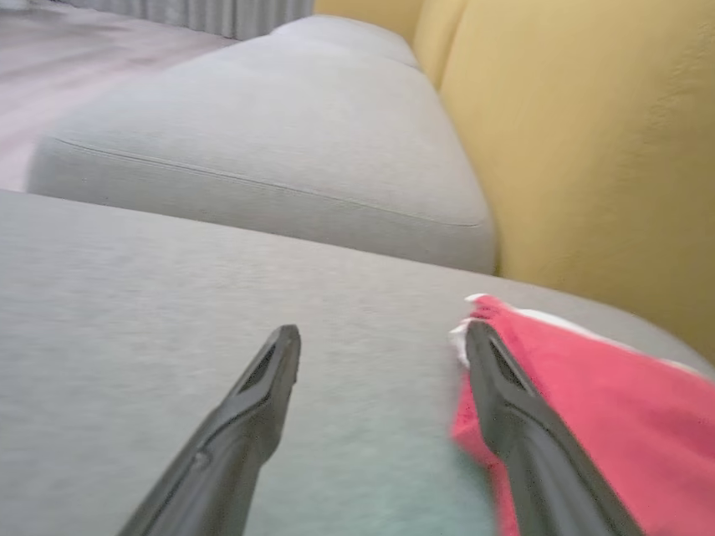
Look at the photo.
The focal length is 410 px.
<question>Straight-line distance, pixel (291,110) to the red garment at (635,436)?
a: 7.6in b: 22.8in c: 4.3in d: 13.1in</question>
<answer>b</answer>
<question>How far back from the lens is the red garment at (635,436)?
a: 11.4in b: 23.9in c: 5.4in</question>
<answer>c</answer>
<question>How far away from the viewer does pixel (699,349) sit?
a: 10.1in b: 31.6in c: 5.7in d: 17.8in</question>
<answer>d</answer>
<question>Estimate, in the real 3D scene, the distance from pixel (699,349) to pixel (360,46).
a: 263.3in b: 154.9in c: 53.6in d: 91.1in</question>
<answer>c</answer>
<question>Which has the larger distance to the camera, pixel (291,110) or pixel (360,46)?
a: pixel (291,110) b: pixel (360,46)</question>
<answer>b</answer>
<question>how far is pixel (100,513) from pixel (565,171) in real life
a: 6.8in b: 11.3in c: 31.4in d: 18.9in</question>
<answer>d</answer>
<question>Which is farther out, pixel (100,513) or pixel (253,155)?
a: pixel (253,155) b: pixel (100,513)</question>
<answer>a</answer>
